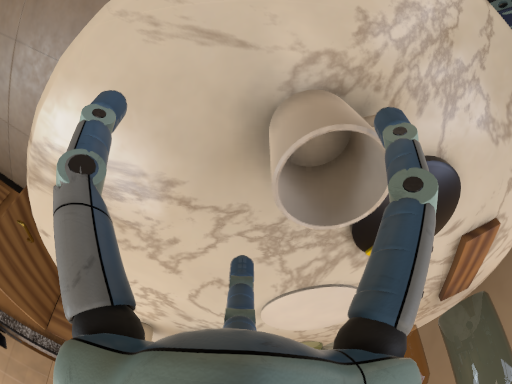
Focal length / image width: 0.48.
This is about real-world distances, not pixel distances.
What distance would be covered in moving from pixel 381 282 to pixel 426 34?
0.801 feet

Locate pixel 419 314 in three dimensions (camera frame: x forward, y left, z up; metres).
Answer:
(0.594, -0.524, -0.392)

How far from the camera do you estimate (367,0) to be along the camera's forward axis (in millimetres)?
150

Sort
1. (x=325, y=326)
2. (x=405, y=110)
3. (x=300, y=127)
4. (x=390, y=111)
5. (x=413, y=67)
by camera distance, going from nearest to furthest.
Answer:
1. (x=390, y=111)
2. (x=300, y=127)
3. (x=413, y=67)
4. (x=405, y=110)
5. (x=325, y=326)

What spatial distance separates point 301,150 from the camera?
240 mm

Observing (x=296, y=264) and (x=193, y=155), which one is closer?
(x=193, y=155)

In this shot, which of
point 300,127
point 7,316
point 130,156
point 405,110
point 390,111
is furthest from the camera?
point 7,316

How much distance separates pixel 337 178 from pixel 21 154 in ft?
6.08

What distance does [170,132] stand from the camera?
233 millimetres

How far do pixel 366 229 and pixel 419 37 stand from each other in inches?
9.44

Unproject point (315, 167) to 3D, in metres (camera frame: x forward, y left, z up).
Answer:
(0.250, -0.062, 0.026)

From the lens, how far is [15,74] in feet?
2.50

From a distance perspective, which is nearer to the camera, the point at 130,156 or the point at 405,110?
the point at 405,110

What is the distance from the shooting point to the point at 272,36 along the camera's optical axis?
6.97 inches

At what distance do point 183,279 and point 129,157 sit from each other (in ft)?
0.82

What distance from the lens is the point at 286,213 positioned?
0.582 ft

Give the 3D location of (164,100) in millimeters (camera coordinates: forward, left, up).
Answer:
(212, 87, 87)

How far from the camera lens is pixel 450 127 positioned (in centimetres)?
22.0

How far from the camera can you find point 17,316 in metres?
0.75

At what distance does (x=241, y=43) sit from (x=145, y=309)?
58.8 cm

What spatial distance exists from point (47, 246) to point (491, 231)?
2.945 feet

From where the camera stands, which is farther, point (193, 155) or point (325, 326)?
point (325, 326)

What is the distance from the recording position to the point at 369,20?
6.36 inches
